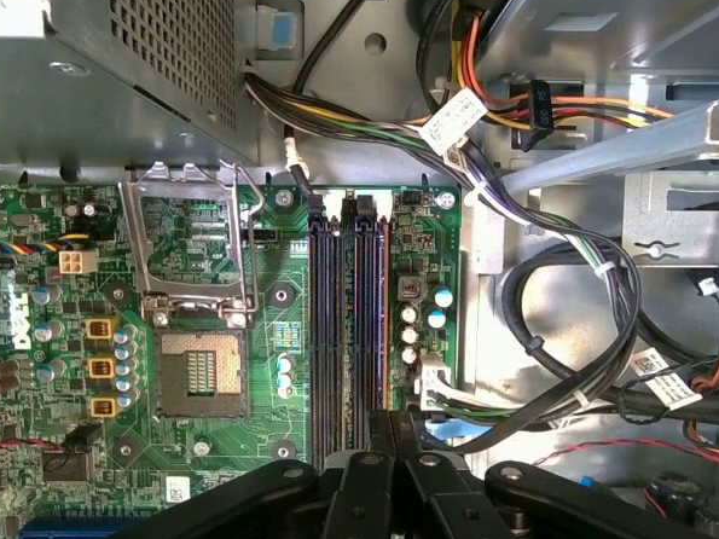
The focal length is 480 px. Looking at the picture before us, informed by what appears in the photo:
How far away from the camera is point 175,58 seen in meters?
0.12

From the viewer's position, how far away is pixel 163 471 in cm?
22.6

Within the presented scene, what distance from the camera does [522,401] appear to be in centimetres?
24.0

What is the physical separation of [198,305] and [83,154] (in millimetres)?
76

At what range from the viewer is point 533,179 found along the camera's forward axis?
161mm

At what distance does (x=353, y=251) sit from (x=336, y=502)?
0.436ft

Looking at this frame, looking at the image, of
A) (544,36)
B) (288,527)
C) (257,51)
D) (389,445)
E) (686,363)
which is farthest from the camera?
(257,51)

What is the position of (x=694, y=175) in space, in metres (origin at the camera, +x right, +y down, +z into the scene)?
(0.121, -0.034, 0.172)

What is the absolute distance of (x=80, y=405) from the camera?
22.3 centimetres

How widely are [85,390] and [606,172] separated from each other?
0.764 ft

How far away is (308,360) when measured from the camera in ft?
0.71

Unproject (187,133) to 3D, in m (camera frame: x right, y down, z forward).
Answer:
(-0.051, -0.041, 0.143)

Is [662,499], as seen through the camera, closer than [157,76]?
No

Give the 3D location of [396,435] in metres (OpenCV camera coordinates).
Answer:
(0.011, 0.048, 0.137)

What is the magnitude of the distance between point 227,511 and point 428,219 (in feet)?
0.51

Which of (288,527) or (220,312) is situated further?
(220,312)

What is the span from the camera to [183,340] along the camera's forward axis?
0.22 meters

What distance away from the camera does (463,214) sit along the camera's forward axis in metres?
0.23

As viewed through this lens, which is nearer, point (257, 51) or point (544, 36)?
point (544, 36)

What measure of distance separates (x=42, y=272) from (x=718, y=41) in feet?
0.95

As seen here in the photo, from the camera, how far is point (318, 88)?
8.66 inches

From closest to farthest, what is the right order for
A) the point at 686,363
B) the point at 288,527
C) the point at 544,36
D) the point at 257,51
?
the point at 288,527 < the point at 544,36 < the point at 686,363 < the point at 257,51
